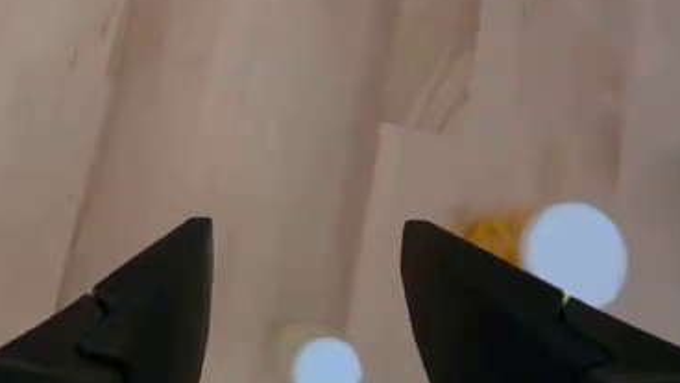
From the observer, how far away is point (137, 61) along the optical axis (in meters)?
0.285

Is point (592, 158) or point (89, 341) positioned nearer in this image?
point (89, 341)

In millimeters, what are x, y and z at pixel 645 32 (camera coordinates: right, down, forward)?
(179, -94, 371)

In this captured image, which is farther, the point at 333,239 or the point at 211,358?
the point at 333,239

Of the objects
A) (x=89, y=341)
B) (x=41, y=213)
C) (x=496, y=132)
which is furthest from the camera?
(x=496, y=132)

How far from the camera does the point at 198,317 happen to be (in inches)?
3.67

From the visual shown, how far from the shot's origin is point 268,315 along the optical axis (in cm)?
29.5

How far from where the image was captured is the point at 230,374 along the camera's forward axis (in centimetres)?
28.7

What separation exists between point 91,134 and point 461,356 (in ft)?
0.783

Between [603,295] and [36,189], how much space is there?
0.255 meters

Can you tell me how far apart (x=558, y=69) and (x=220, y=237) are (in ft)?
0.697

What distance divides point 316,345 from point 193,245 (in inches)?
6.05

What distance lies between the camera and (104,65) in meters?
0.280

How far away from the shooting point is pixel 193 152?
290mm

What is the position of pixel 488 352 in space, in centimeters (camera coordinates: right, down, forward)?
(1.8, 2.0, 7.9)

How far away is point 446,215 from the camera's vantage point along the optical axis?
1.068ft

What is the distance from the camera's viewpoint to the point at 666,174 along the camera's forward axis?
0.366 metres

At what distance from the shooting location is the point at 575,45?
0.357 meters

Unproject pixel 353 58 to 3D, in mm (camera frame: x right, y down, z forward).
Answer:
(7, -71, 318)

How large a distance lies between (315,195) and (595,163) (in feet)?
0.533

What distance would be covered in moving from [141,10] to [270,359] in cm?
18.5

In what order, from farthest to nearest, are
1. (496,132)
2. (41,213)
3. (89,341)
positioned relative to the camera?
(496,132) > (41,213) > (89,341)

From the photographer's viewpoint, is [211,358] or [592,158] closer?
[211,358]
